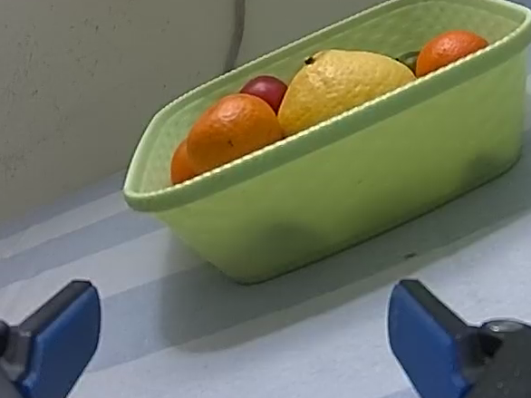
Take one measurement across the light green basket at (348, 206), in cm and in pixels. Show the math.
Actual size ≈ 14.5 cm
Edge pixels: (158, 219), (528, 50)
Size in pixels = √((528 − 158)² + (219 − 50)²) = 407 px
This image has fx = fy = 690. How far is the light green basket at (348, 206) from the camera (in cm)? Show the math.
Depth = focal length × actual size ÷ size in pixels = 690 × 14.5 ÷ 407 = 24.6 cm
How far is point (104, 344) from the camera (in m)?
0.273
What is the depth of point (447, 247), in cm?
22.7
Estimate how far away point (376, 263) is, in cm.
23.9
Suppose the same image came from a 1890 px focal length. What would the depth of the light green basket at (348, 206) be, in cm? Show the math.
Depth = focal length × actual size ÷ size in pixels = 1890 × 14.5 ÷ 407 = 67.3 cm
